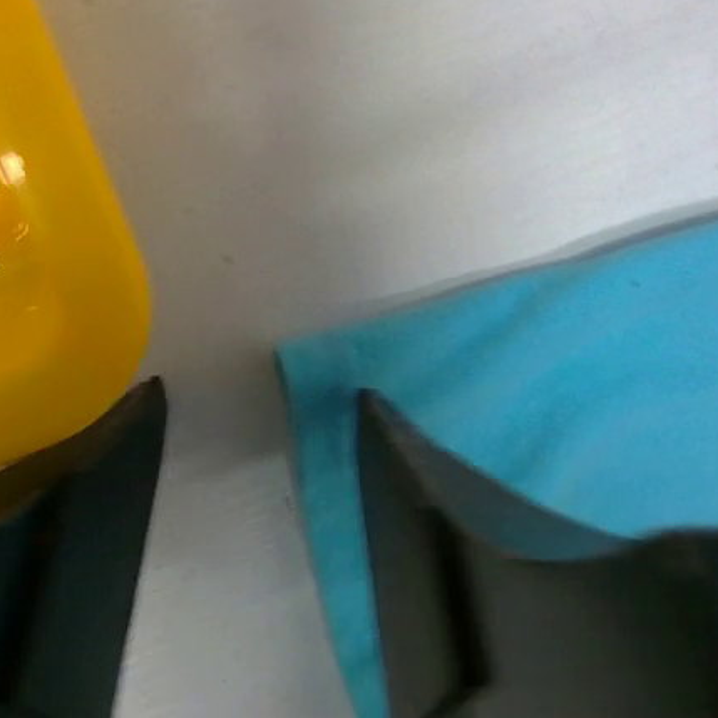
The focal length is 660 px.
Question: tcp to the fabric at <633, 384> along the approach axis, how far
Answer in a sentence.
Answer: It's 22 millimeters.

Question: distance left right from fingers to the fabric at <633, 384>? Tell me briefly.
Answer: Best guess: 103 millimeters to the right.

